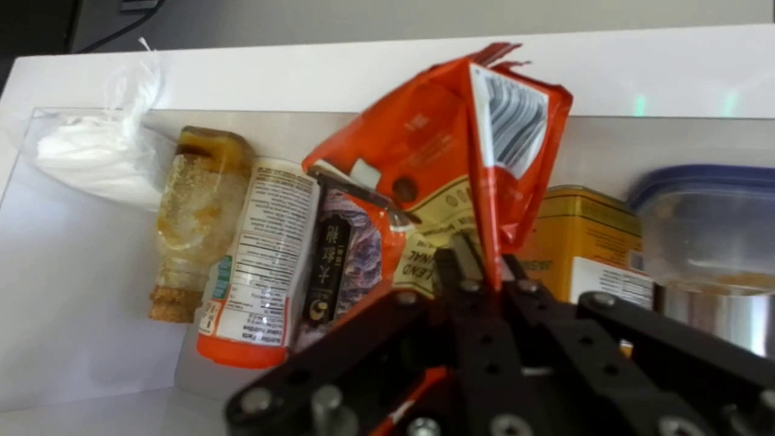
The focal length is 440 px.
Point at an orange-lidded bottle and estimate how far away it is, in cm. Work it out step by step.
Position in the image: (261, 260)
Edge pixels: (232, 254), (307, 281)
Span in the image = √((307 − 232)² + (281 − 254)²) = 80 px
Real span ≈ 5.6 cm
Distance from the camera = focal length × real span / span in the image = 440 × 5.6 / 80 = 30.8 cm
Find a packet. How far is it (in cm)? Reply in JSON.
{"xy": [412, 139], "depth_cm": 15.2}
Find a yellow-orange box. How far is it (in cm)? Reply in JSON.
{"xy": [583, 235], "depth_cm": 25.6}
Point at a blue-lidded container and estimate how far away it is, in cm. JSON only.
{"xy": [709, 230], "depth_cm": 21.6}
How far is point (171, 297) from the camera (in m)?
0.261
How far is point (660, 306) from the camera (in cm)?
27.6
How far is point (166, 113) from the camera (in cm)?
26.2
